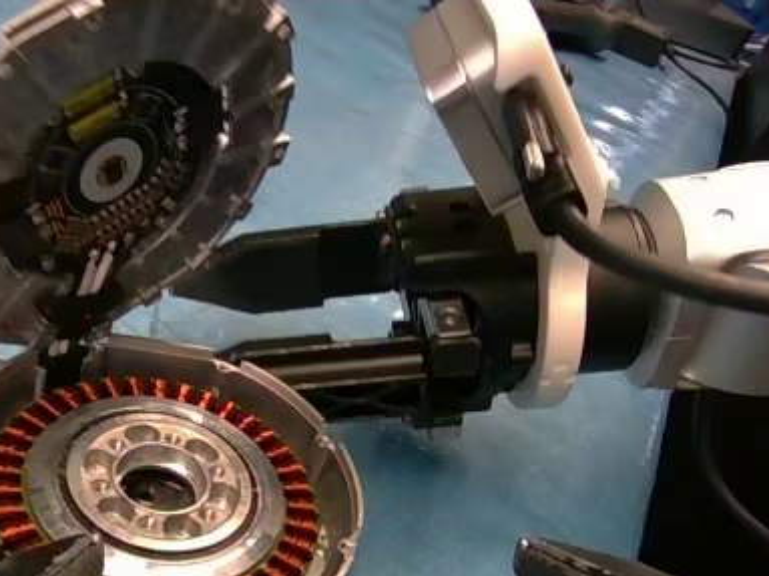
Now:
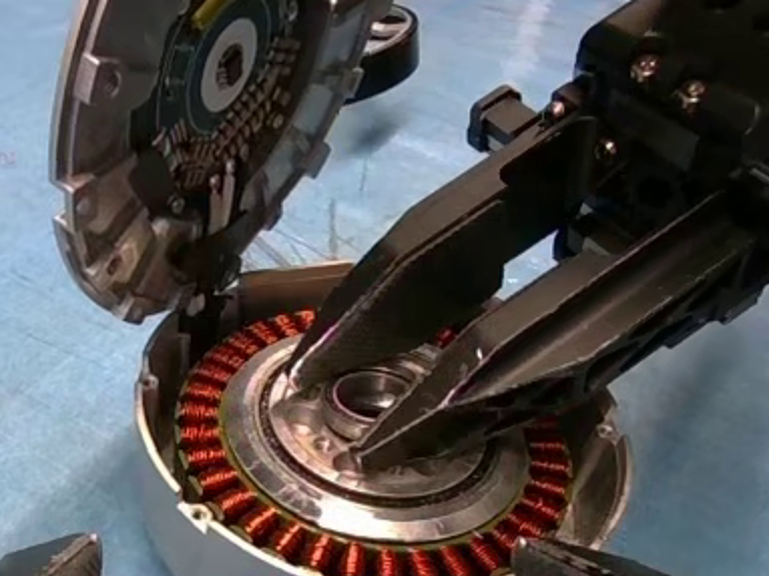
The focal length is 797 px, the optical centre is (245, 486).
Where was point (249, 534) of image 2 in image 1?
out of view
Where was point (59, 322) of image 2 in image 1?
out of view
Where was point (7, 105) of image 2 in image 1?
out of view
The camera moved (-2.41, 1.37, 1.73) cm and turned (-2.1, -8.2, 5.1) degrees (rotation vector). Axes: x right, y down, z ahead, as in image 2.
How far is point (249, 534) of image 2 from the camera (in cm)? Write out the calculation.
Same point in image 1: out of view, so can't triangulate
Depth by eye: about 12.9 cm
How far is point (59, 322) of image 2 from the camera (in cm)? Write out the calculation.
Same point in image 1: out of view, so can't triangulate
Depth by eye: about 20.2 cm
